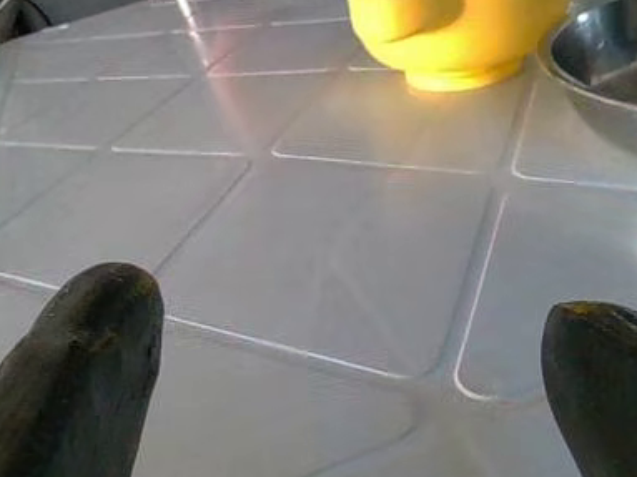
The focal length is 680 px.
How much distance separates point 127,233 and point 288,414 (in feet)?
0.466

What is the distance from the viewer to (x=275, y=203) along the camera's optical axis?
28.4 cm

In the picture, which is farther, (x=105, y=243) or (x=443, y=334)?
(x=105, y=243)

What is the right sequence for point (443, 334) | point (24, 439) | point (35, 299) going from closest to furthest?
1. point (24, 439)
2. point (443, 334)
3. point (35, 299)

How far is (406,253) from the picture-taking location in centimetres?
23.1

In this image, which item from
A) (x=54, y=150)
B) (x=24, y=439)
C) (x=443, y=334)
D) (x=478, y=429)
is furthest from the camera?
(x=54, y=150)

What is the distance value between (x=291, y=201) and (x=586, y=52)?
0.143 metres

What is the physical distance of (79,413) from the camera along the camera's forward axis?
6.8 cm

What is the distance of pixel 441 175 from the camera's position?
0.273 m

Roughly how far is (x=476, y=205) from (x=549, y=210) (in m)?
0.026

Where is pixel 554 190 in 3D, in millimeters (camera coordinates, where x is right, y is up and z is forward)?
(85, 17, 246)

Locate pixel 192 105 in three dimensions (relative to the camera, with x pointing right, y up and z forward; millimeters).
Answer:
(-78, 82, 420)

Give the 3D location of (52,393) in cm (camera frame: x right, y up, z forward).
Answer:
(-2.7, -1.6, 6.7)

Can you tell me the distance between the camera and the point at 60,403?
0.217 ft

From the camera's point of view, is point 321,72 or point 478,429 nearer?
point 478,429

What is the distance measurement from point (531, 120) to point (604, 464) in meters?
0.232

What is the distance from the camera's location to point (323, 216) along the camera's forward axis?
26.5 centimetres

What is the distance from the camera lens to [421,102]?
0.343 meters

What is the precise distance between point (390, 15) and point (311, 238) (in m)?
0.109

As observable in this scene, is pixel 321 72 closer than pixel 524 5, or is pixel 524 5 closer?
pixel 524 5

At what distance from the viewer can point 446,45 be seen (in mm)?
310

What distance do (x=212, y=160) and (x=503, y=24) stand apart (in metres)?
0.150

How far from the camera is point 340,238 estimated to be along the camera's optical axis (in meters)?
0.249
